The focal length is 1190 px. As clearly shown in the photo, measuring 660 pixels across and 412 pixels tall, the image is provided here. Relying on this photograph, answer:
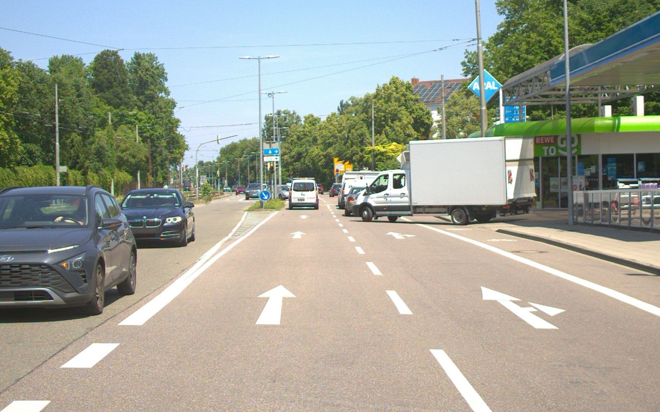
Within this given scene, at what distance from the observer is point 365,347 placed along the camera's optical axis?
11.0 m

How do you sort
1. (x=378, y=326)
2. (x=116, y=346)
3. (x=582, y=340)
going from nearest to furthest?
(x=116, y=346), (x=582, y=340), (x=378, y=326)

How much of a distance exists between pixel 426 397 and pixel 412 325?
4231 mm

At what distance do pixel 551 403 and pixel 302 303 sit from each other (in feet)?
22.4

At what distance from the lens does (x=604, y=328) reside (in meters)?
12.9

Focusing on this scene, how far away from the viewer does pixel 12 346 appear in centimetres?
1111

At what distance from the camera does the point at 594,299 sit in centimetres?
1603

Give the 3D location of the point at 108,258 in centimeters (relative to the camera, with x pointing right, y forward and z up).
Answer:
(-250, 1350, -58)

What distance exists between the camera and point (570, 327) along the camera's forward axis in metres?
12.9

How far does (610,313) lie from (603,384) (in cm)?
539

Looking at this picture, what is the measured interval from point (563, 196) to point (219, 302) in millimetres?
41679

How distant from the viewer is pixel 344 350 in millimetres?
10681

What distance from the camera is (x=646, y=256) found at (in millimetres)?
23314

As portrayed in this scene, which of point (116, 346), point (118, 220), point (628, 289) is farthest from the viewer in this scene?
point (628, 289)

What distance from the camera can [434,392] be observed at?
8.66 m

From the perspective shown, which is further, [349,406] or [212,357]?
[212,357]

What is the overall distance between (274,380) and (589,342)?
3.87 meters

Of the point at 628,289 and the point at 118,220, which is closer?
the point at 118,220

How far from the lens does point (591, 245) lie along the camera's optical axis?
27.3 meters

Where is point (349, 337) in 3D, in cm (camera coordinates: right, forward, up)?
(19, 1168, -128)

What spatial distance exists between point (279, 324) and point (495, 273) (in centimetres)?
802

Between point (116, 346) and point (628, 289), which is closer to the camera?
point (116, 346)

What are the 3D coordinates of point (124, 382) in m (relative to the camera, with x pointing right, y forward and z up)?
(-1.54, 8.95, -1.32)
